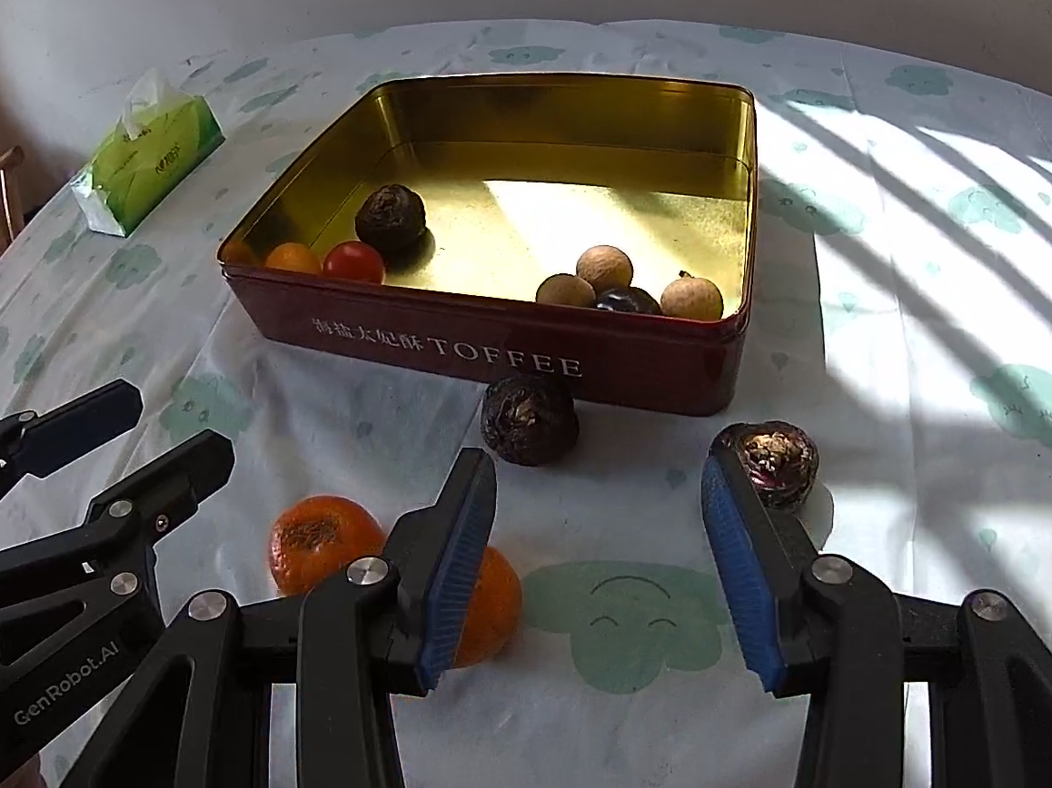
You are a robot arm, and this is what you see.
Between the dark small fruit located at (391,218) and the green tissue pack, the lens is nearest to the dark small fruit.
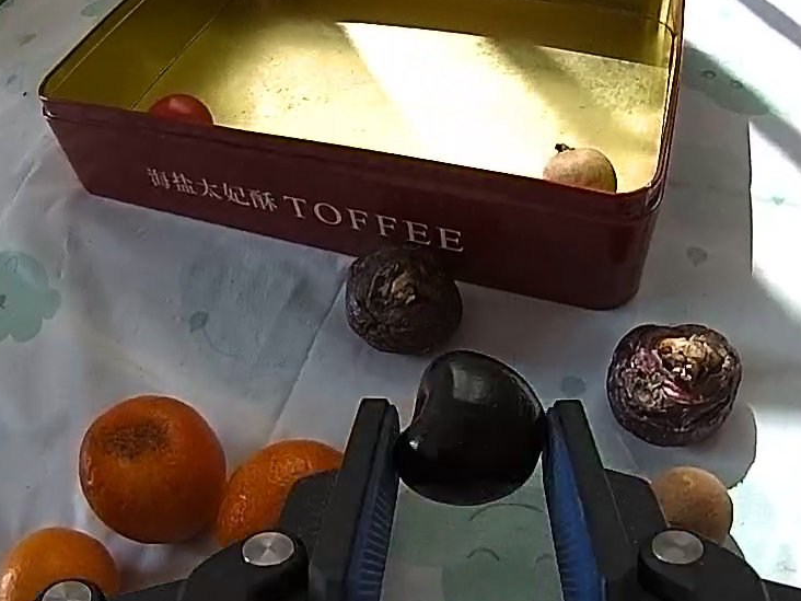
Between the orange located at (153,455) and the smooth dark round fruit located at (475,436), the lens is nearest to the smooth dark round fruit.
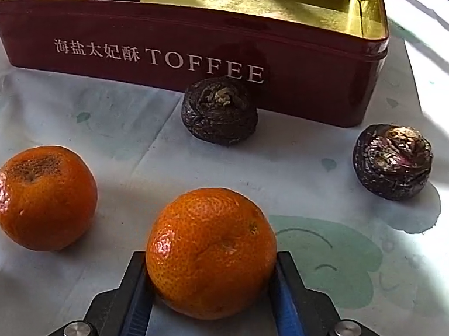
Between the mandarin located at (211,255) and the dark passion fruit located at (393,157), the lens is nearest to the mandarin.
